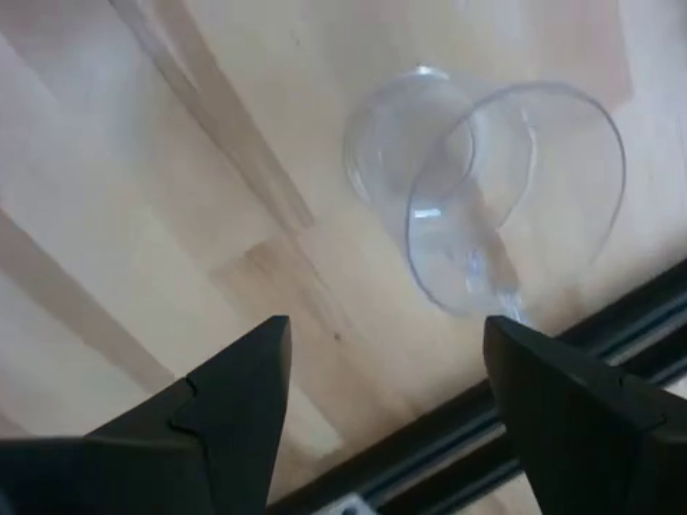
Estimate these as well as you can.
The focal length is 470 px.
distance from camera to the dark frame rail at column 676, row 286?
27.1 cm
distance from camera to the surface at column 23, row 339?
20.8 cm
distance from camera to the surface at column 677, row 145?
24.2 cm
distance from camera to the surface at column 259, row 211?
20.7 cm
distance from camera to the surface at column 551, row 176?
23.3 cm
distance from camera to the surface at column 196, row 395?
6.7 cm
